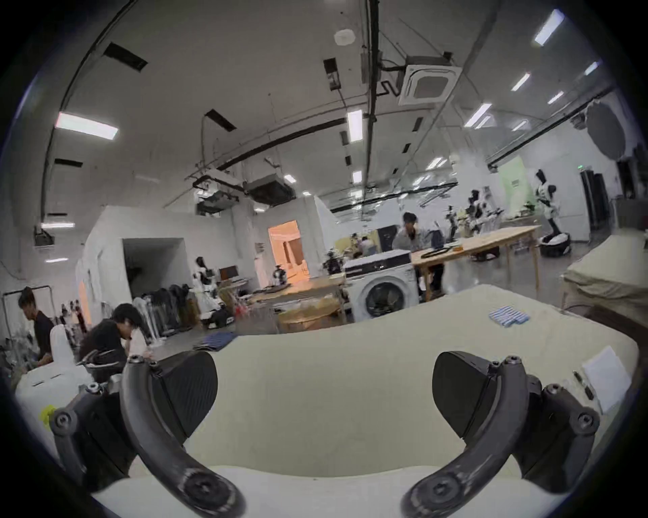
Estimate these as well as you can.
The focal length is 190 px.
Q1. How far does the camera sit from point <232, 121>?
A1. 4.19 m

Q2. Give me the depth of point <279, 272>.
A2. 3.91 m

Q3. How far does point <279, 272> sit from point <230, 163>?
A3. 2.97 m

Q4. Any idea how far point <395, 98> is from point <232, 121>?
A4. 5.14 m

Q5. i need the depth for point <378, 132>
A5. 6.54 m

